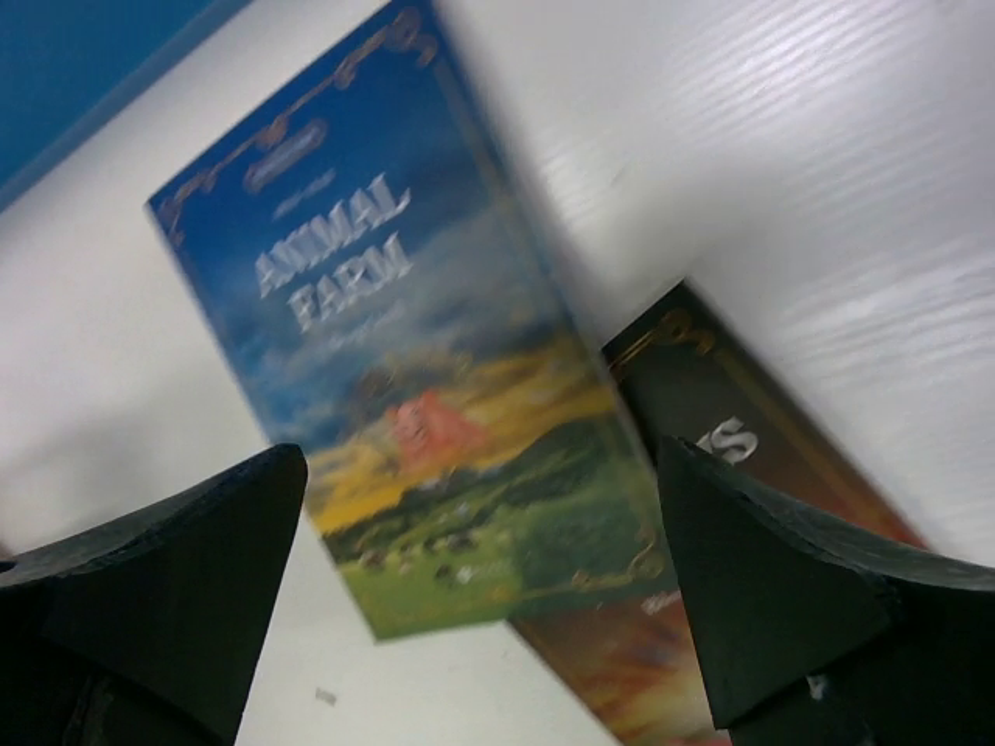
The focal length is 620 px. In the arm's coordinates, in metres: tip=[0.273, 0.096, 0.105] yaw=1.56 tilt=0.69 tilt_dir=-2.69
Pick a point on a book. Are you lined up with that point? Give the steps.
Book: at (353, 240)
Spot straight below the gripper: (556, 380)
Offset right in the image ≈ -0.079 m
Offset up in the image ≈ 0.047 m
Image right, in the arm's axes = (cos(yaw), sin(yaw)) = (cos(1.56), sin(1.56)) = (0.011, 1.000)
Image up, in the arm's axes = (-sin(yaw), cos(yaw)) = (-1.000, 0.011)
Move = offset right · image right + offset up · image up = -0.079 · (0.011, 1.000) + 0.047 · (-1.000, 0.011) = (-0.048, -0.078) m
New position = tip + move = (0.273, 0.096) + (-0.048, -0.078) = (0.225, 0.018) m
Length of the move = √((-0.048)² + (-0.078)²) = 0.092 m
Lined up (within 0.02 m)? 0.092 ≥ 0.02, so no
